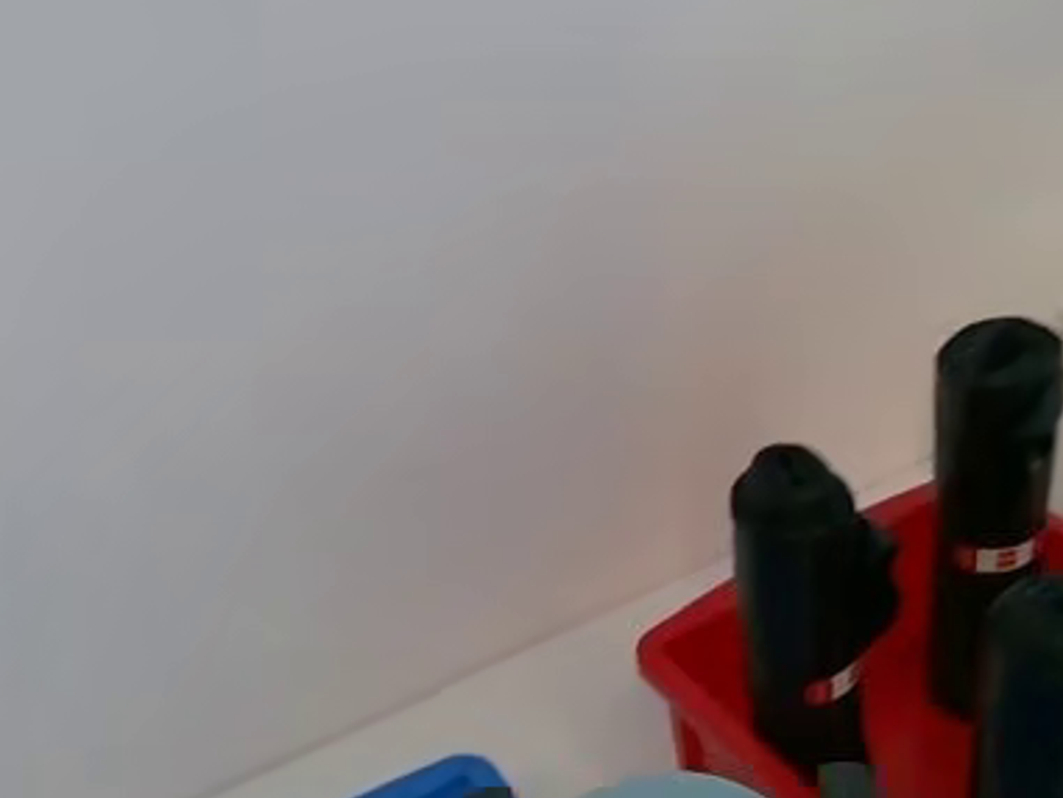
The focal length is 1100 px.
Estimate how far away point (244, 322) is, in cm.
37.2
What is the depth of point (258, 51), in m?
0.341
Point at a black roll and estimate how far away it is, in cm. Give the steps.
Pixel: (1000, 369)
Edge pixels: (938, 515), (1044, 517)
Apparent size = √((1044 − 938)² + (517 − 515)²) = 106 px
True size ≈ 3.5 cm
Depth = focal length × true size / apparent size = 1100 × 3.5 / 106 = 36.3 cm
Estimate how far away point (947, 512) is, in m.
0.382
